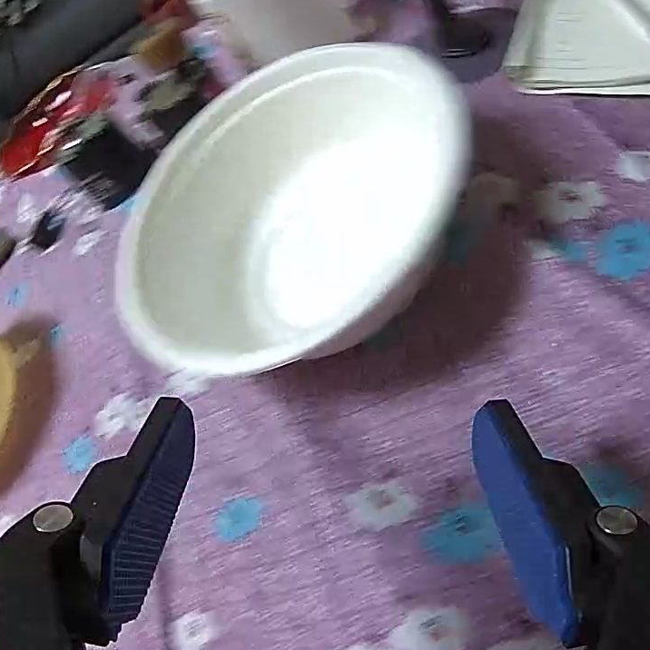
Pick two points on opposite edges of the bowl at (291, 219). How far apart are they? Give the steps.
Real span ≈ 14.9 cm
Edge pixels: (140, 349), (452, 80)
Span in pixels = √((452 − 140)² + (349 − 80)²) = 412 px
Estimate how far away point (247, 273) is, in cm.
25.0
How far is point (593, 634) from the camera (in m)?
0.054
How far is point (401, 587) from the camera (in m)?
0.147
